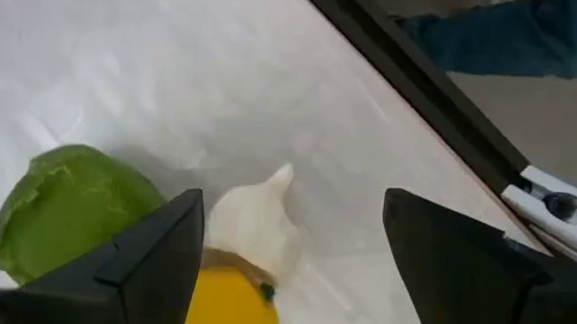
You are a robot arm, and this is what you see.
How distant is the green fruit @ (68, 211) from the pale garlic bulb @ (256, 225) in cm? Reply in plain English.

distance from the pale garlic bulb @ (256, 225) to the green fruit @ (68, 211) is roughly 6.7 cm

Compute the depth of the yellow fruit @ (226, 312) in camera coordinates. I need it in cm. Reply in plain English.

Judging by eye, the yellow fruit @ (226, 312) is 13.2 cm from the camera.

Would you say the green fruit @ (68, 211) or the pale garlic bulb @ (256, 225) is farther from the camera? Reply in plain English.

Comparing the green fruit @ (68, 211) with the pale garlic bulb @ (256, 225), the object at greater depth is the pale garlic bulb.

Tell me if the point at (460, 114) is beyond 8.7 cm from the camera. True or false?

true

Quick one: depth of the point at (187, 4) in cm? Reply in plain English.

From the viewpoint of this photo, the point at (187, 4) is 15.0 cm away.

